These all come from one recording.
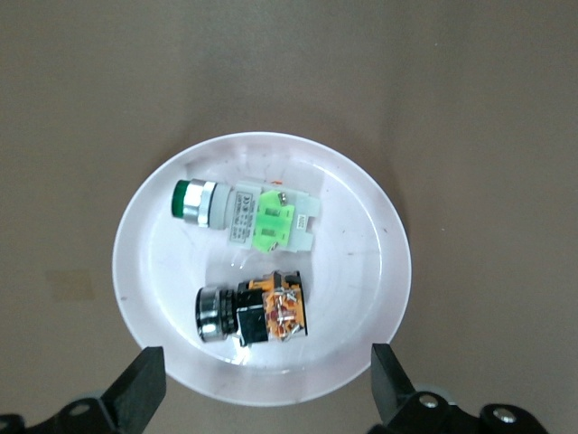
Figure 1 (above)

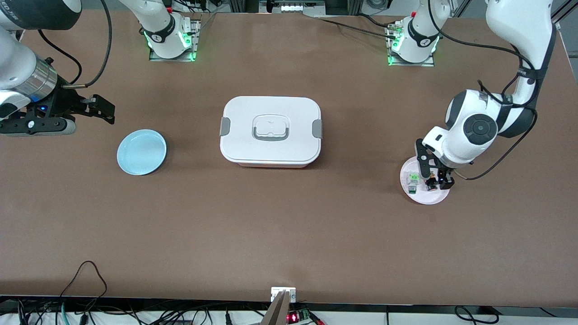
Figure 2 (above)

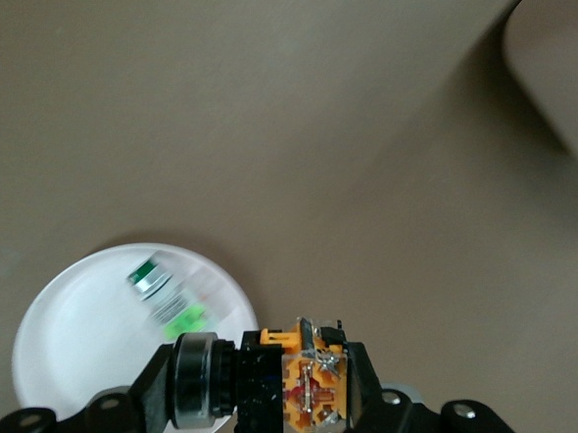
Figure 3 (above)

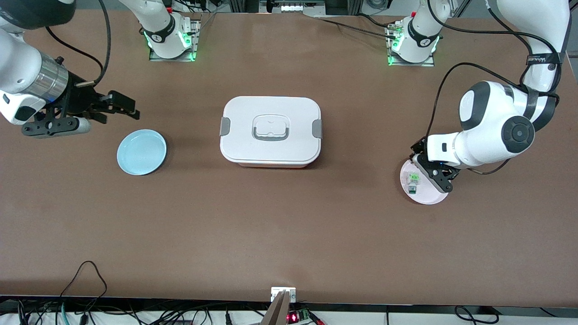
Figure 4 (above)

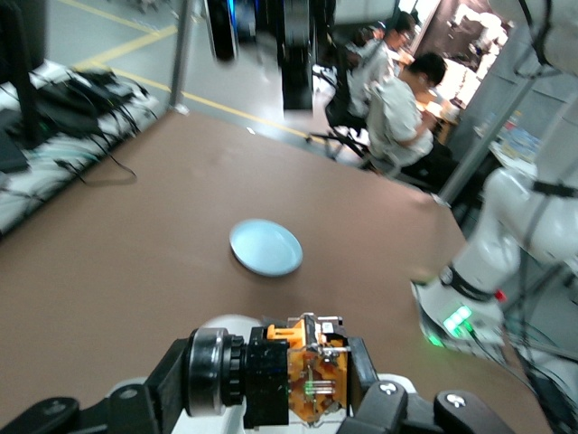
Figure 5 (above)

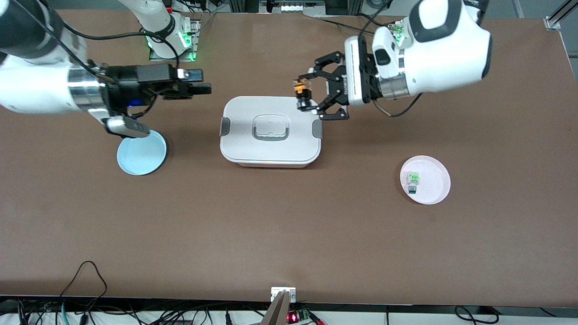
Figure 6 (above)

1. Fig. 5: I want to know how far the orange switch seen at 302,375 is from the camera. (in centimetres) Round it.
Roughly 14 cm.
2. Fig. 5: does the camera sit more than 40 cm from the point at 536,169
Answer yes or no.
Yes.
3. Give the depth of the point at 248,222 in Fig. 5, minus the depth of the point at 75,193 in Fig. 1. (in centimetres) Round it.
77 cm.
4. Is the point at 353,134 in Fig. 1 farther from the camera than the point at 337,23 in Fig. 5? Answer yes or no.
No.
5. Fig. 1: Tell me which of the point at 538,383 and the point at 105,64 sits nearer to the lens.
The point at 105,64.
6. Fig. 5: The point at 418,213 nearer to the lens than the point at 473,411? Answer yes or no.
No.
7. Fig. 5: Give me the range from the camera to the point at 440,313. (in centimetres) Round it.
Roughly 88 cm.
